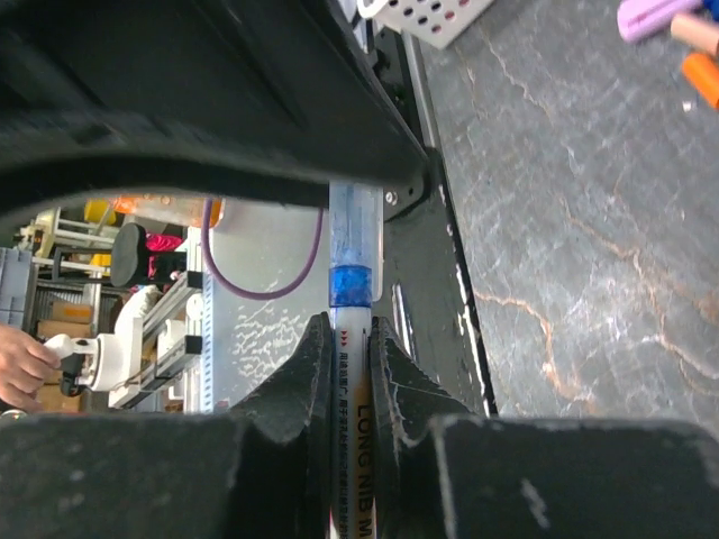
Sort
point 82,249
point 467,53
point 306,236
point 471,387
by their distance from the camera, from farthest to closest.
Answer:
1. point 82,249
2. point 306,236
3. point 467,53
4. point 471,387

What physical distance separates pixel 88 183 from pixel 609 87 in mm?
286

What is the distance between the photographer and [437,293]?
1.226 feet

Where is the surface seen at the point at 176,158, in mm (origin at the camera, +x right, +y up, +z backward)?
(-55, 33, -147)

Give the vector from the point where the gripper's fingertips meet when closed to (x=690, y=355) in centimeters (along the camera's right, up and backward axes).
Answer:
(16.2, -2.5, -8.4)

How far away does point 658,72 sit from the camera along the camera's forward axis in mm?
267

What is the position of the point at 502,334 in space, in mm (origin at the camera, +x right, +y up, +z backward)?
(95, -43, -322)

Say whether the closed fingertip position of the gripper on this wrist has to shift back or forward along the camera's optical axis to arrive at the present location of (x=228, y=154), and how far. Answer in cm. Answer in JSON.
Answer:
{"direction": "back", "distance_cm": 4.0}

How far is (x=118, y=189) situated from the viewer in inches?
5.64

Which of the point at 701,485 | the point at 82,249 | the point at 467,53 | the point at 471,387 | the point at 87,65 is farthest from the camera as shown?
the point at 82,249

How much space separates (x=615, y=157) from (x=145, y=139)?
265 millimetres

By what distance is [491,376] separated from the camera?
1.059 ft

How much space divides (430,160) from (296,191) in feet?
0.856

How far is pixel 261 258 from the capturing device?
624mm

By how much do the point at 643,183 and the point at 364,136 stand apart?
209 millimetres

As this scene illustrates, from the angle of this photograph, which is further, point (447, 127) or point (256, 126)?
point (447, 127)

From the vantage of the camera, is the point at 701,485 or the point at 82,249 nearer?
the point at 701,485

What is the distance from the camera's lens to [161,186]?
0.484 feet

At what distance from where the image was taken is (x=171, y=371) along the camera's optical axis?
0.794m

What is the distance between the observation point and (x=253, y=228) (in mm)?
660

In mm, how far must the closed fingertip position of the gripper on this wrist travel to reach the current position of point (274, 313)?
434

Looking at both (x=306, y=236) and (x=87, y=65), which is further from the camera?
(x=306, y=236)

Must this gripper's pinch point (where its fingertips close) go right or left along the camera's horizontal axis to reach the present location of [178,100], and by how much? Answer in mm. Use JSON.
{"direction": "left", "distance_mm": 37}

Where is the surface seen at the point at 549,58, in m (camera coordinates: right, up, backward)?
(0.129, 0.142, -0.326)

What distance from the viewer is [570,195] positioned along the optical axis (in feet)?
0.978

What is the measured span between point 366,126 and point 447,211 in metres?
0.264

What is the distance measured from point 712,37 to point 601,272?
12.8cm
